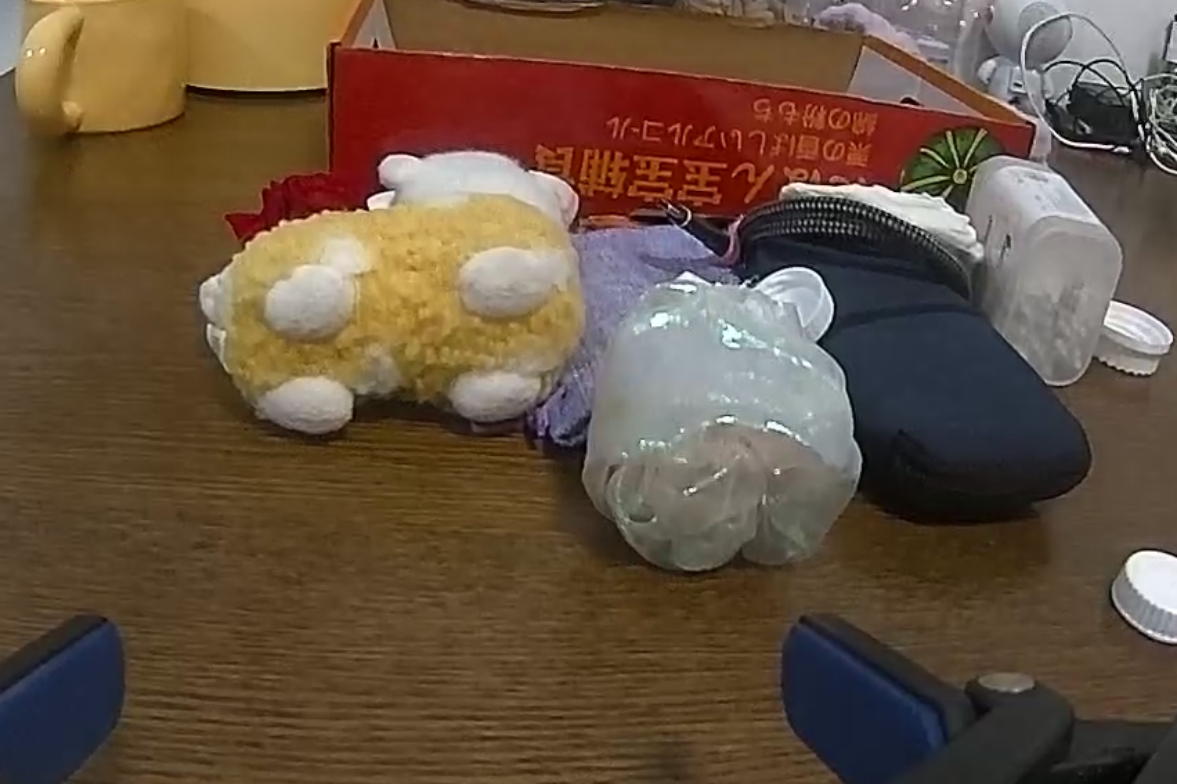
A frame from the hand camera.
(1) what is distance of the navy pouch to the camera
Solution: 28.0 cm
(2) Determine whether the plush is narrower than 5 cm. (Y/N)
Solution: N
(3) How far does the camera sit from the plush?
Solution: 26.5 cm
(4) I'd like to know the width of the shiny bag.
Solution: 6.0 cm
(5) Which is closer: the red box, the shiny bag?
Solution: the shiny bag
